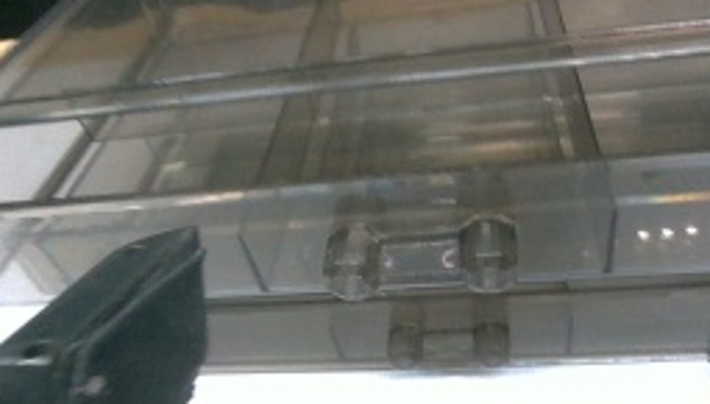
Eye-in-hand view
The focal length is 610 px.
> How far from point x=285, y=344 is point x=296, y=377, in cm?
~1.7cm.
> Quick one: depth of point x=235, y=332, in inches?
~7.5in.
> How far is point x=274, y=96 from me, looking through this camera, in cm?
~14.0cm.
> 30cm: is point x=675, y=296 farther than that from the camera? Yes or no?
No.
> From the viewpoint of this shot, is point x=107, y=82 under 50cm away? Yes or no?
Yes.
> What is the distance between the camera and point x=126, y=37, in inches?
~8.6in.
